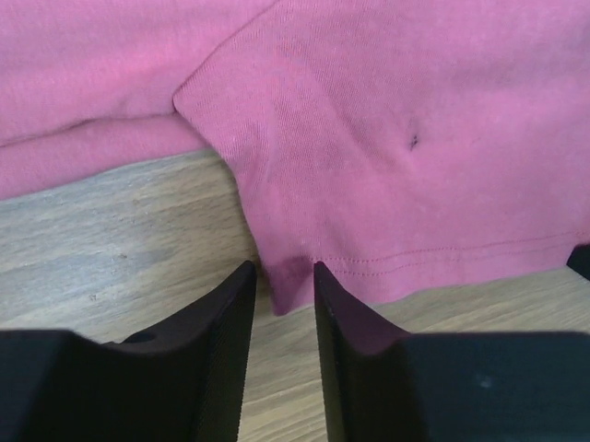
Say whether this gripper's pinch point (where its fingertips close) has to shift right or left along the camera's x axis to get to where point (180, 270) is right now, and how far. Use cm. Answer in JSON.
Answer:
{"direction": "left", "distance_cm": 4.2}

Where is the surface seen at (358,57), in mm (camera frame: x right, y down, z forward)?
(22, -62, 131)

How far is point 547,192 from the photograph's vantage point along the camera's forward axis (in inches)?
6.98

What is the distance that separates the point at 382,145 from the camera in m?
0.15

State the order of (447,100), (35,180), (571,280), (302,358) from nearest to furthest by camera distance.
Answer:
(35,180)
(447,100)
(302,358)
(571,280)

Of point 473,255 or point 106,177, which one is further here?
point 473,255

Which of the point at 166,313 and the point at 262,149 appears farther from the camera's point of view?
the point at 166,313

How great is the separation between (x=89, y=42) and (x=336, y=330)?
11.4 centimetres

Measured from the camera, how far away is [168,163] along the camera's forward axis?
5.28 inches

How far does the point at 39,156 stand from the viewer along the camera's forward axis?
0.12 m

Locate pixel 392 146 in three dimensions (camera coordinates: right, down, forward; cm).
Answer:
(3.9, -3.2, 14.7)

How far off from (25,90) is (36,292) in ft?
0.24

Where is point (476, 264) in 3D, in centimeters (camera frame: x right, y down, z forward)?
(9.0, 1.9, 18.0)

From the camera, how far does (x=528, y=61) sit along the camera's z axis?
148 mm

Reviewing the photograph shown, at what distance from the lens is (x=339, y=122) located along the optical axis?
0.14 meters

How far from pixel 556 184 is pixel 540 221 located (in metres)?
0.02

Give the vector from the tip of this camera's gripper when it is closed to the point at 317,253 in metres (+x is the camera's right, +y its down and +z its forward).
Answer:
(0.014, -0.004, 0.006)

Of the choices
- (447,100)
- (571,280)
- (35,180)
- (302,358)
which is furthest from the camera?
(571,280)

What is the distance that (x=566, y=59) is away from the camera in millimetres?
153

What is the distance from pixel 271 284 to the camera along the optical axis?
15.3 centimetres

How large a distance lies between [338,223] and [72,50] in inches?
4.37

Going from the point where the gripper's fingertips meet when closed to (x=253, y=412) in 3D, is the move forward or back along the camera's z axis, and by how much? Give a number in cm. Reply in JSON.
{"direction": "forward", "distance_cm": 3.1}

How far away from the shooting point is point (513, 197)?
17.3 centimetres

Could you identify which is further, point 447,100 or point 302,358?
point 302,358

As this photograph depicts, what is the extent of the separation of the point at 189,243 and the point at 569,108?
180 millimetres

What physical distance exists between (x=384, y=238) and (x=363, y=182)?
2.8 cm

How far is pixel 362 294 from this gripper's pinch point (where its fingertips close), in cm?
4.3
